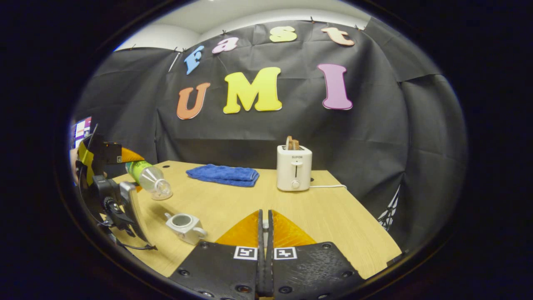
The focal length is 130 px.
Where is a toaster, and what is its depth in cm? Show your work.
Position in the image: (294, 168)
Opposite edges: (276, 167), (311, 168)
Size in pixels = sqrt((311 - 276)^2 + (168 - 167)^2) = 35 px
Actual size ≈ 12.5 cm
Distance from the camera = focal length * actual size / size in pixels = 130 * 12.5 / 35 = 46.4 cm
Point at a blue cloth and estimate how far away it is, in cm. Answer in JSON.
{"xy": [222, 174], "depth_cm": 59.1}
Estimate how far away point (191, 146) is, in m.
0.83
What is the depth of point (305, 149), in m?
0.52
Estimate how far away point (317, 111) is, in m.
0.59
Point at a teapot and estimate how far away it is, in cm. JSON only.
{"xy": [185, 227], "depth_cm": 17.0}
